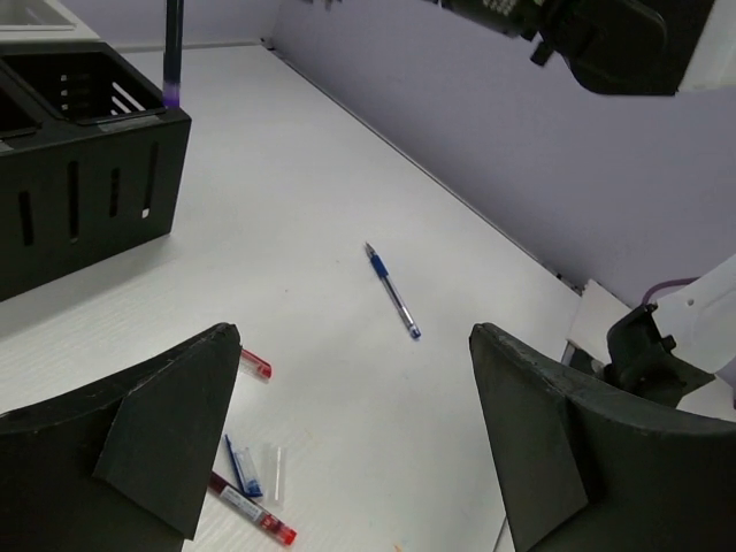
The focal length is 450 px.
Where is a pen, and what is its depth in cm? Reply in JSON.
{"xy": [374, 258], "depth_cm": 53.3}
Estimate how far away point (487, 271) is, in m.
0.626
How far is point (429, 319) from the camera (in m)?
0.511
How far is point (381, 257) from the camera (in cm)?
54.7
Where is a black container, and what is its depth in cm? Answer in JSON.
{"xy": [93, 146], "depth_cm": 29.5}
